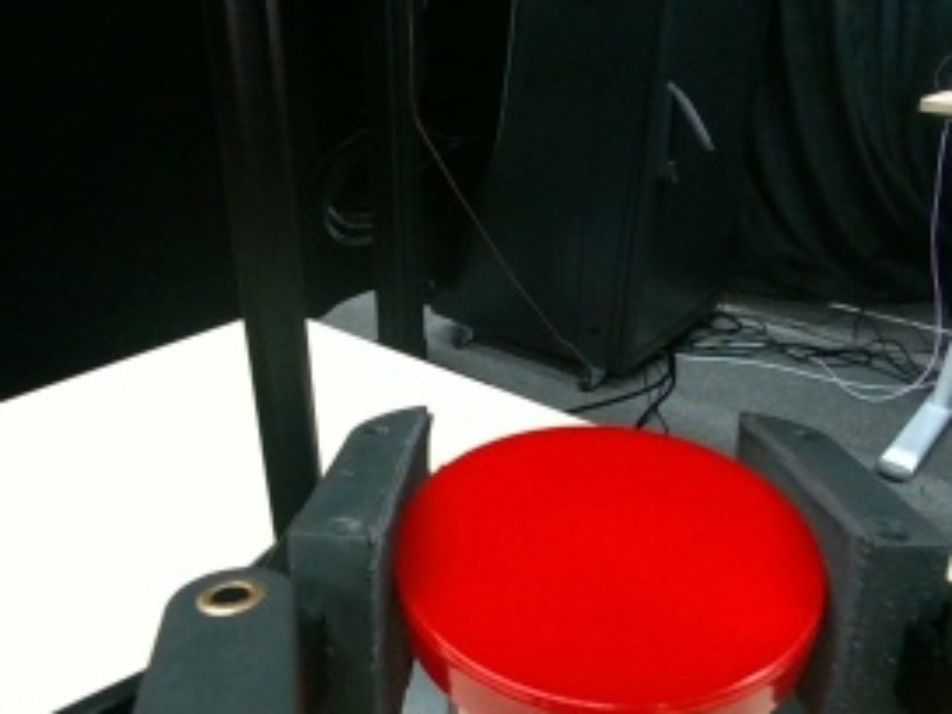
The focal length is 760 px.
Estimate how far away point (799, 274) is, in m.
2.099
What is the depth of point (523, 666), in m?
0.065
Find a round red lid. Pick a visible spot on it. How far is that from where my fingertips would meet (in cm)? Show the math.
Where the fingertips would meet: pixel (573, 463), depth ≈ 11.2 cm
Round red lid: pixel (610, 568), depth ≈ 7.6 cm
Ahead = object depth - fingertip depth = 7.6 - 11.2 = -3.6 cm
Right of the fingertips ≈ 0.1 cm
Down from the fingertips ≈ 0.8 cm
Total distance = sqrt(ahead^2 + right^2 + down^2) = sqrt((-3.6)^2 + 0.1^2 + 0.8^2) = 3.7 cm
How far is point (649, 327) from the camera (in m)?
1.808
